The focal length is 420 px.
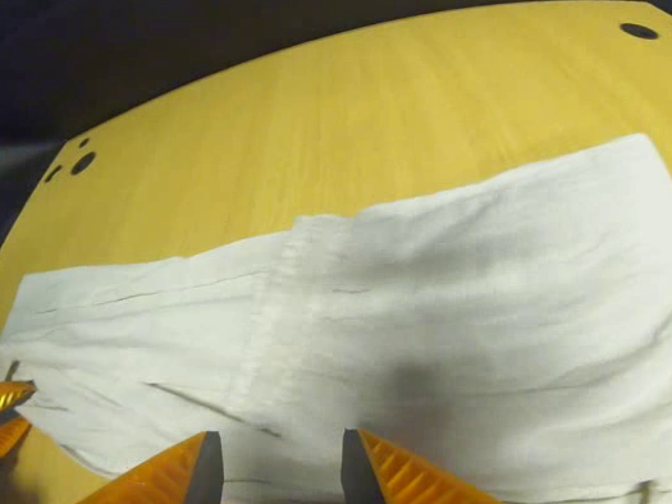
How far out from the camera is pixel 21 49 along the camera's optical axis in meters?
0.404

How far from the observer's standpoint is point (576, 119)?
29.4 cm

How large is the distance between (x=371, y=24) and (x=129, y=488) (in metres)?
0.637

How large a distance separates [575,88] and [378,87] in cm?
21.2

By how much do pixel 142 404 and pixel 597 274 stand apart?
302mm

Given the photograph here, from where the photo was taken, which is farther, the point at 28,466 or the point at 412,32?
the point at 412,32

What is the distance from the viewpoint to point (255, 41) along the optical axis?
20.58 inches

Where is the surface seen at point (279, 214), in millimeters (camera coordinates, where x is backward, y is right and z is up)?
(-345, -47, 37)

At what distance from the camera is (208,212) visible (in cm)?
38.2

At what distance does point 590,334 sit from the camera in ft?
0.576

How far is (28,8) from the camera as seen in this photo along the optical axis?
0.341m

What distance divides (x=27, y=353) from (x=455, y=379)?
0.386 metres

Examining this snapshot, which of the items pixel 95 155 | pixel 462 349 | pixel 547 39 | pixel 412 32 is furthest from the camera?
pixel 95 155

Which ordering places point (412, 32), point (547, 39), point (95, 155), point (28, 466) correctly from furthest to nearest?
1. point (95, 155)
2. point (412, 32)
3. point (547, 39)
4. point (28, 466)

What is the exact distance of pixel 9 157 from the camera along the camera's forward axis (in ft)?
2.030

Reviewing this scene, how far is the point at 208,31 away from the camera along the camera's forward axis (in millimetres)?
491

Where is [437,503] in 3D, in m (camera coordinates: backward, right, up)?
(-0.093, 0.032, -0.079)

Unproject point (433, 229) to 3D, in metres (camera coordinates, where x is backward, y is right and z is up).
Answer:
(-0.251, 0.061, 0.016)

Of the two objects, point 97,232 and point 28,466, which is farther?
point 97,232

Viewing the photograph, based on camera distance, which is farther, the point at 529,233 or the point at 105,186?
the point at 105,186

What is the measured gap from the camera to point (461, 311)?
0.691 feet

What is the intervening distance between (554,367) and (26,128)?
2.817 feet

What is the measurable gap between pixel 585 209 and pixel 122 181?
530 mm
